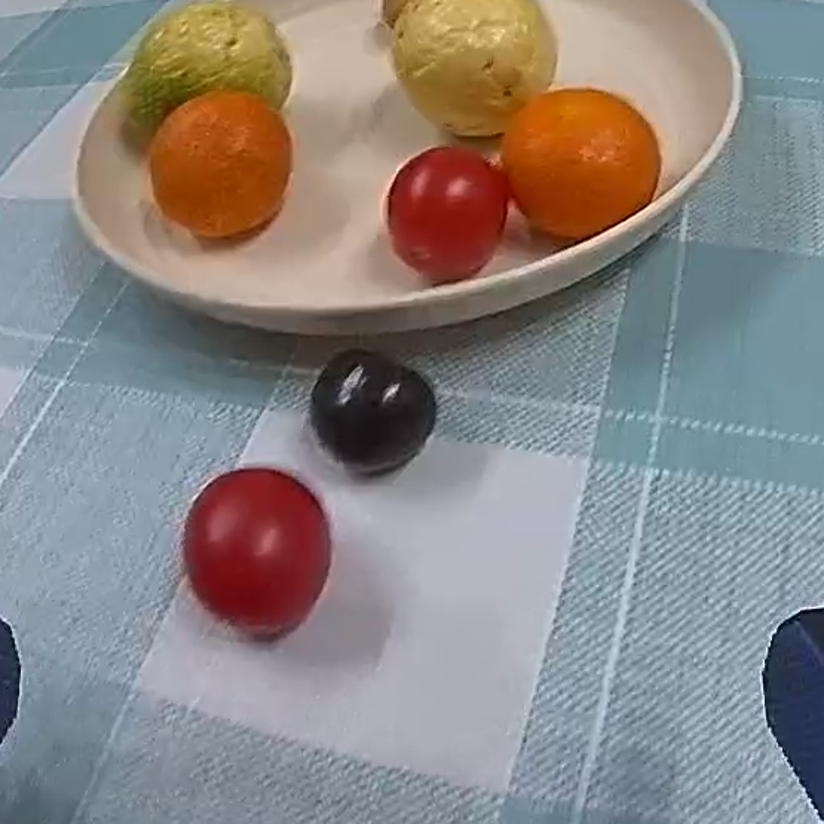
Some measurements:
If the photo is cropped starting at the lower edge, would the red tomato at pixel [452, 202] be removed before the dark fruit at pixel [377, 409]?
no
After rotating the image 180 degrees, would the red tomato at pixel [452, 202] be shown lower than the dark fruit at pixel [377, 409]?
yes
